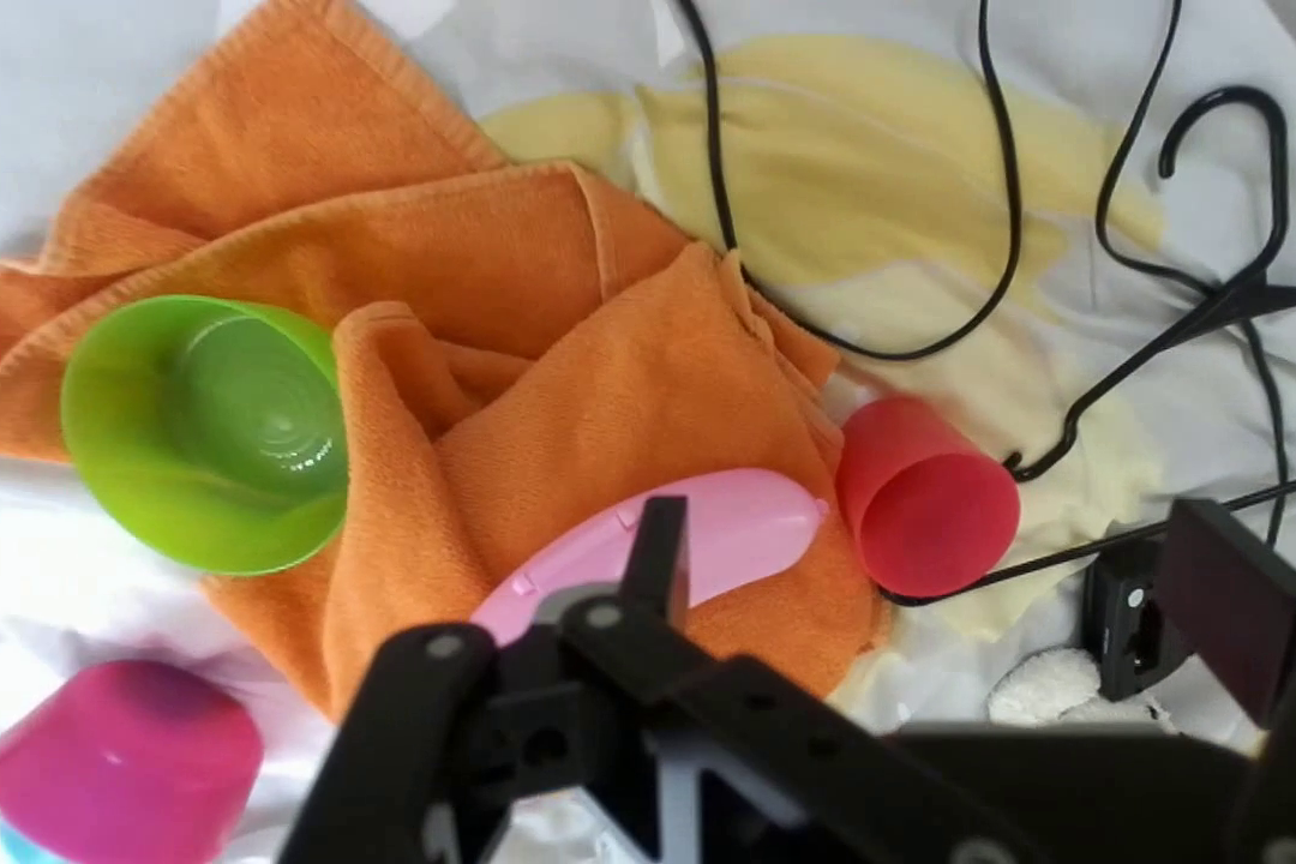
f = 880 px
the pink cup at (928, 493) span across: 8.6 centimeters
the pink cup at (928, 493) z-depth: 39.4 centimeters
